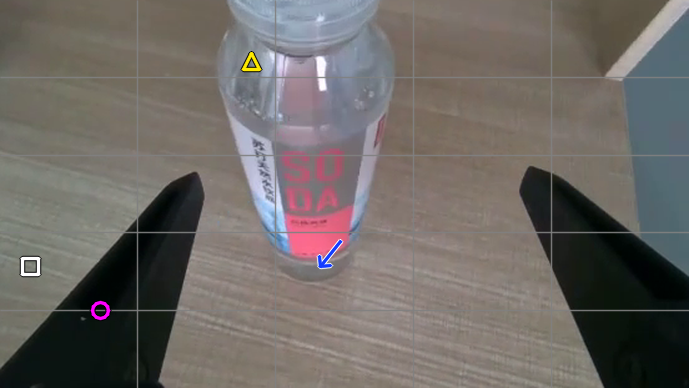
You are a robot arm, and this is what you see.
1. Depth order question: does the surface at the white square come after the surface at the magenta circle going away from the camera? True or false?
True
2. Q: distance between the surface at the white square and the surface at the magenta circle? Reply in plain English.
~23 centimetres
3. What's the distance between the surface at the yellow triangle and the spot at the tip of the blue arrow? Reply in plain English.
Roughly 14 centimetres.
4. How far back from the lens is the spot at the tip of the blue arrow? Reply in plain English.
Maybe 23 centimetres.
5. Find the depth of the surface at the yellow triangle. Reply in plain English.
That's 11 centimetres.
